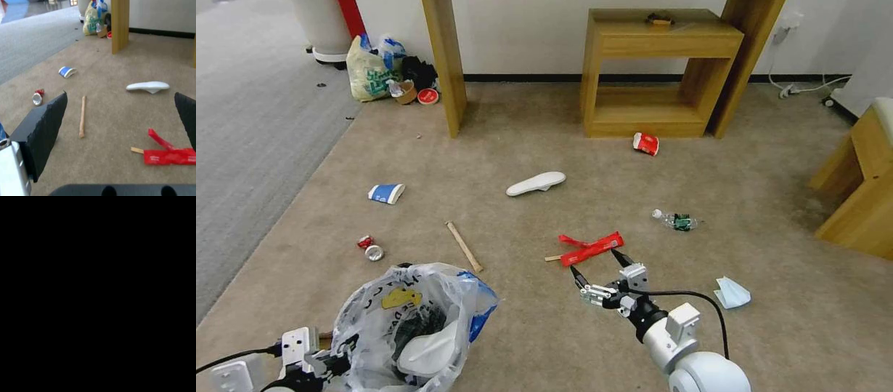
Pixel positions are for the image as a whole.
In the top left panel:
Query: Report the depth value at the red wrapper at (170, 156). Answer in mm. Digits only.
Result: 450
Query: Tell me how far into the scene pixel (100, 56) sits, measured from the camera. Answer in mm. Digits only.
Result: 1227
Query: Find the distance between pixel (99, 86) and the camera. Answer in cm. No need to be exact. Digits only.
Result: 88
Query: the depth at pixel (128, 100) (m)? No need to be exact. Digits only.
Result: 0.74
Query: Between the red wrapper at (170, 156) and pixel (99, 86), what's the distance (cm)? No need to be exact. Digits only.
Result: 54
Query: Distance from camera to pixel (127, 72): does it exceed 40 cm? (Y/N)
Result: Y
